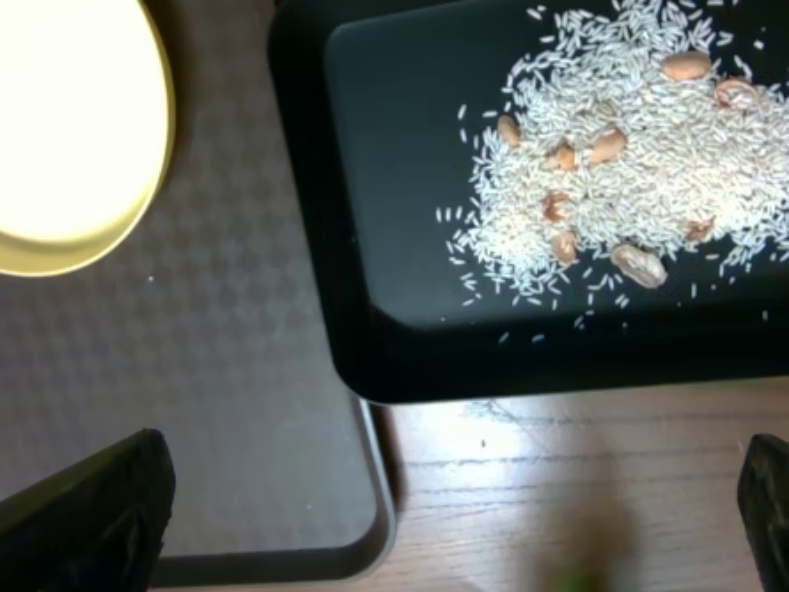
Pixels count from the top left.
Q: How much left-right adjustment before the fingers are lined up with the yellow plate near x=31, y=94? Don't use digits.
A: left: twenty-two centimetres
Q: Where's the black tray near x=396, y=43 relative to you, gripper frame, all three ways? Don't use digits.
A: left: three centimetres, up: six centimetres, forward: twenty-one centimetres
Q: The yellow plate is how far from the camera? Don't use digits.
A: thirty centimetres
